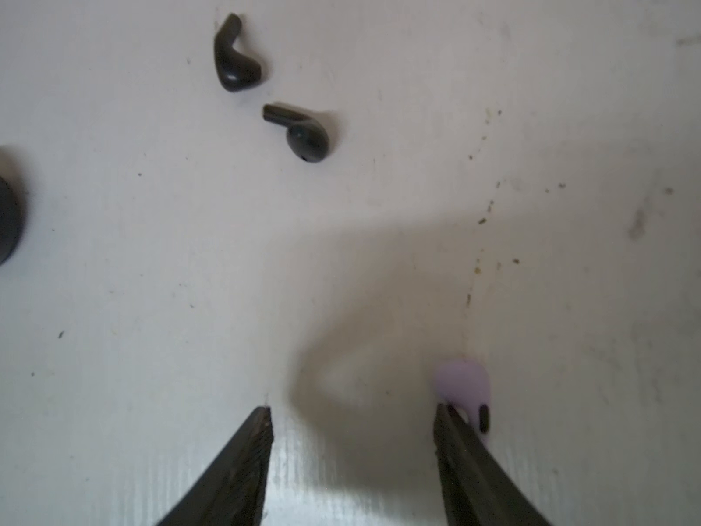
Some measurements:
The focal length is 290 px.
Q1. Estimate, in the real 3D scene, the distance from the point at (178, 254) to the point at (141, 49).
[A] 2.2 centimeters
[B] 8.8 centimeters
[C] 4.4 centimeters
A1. [B] 8.8 centimeters

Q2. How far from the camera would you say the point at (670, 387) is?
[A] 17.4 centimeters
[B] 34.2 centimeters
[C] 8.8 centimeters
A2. [C] 8.8 centimeters

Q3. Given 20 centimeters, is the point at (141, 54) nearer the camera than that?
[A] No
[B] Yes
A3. [B] Yes

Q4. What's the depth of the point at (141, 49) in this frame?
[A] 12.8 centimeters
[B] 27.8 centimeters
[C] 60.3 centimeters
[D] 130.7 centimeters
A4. [A] 12.8 centimeters

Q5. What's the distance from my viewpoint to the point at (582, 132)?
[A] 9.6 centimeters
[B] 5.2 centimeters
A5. [A] 9.6 centimeters

